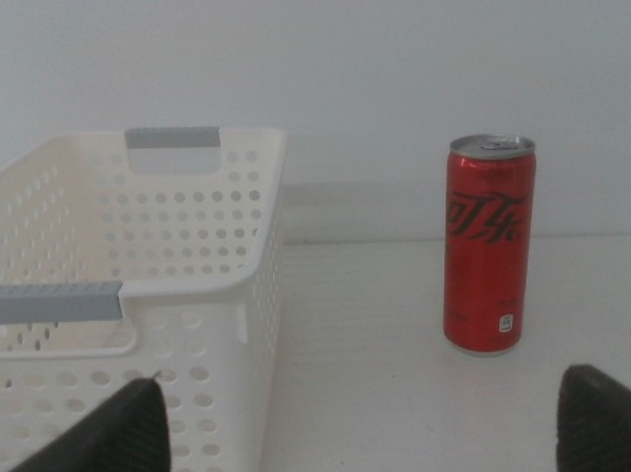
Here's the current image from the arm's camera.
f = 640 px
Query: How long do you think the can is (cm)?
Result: 15
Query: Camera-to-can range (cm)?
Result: 40
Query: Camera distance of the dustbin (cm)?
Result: 26
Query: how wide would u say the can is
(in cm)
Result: 5
